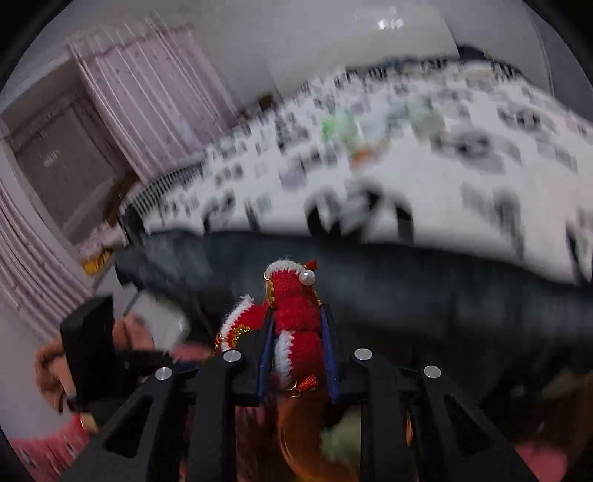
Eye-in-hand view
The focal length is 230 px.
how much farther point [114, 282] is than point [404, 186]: 112.5 cm
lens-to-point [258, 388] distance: 6.8 cm
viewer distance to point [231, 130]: 219.3 cm
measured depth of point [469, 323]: 12.5 cm
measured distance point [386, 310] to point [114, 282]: 190.7 cm
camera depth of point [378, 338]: 18.7 cm
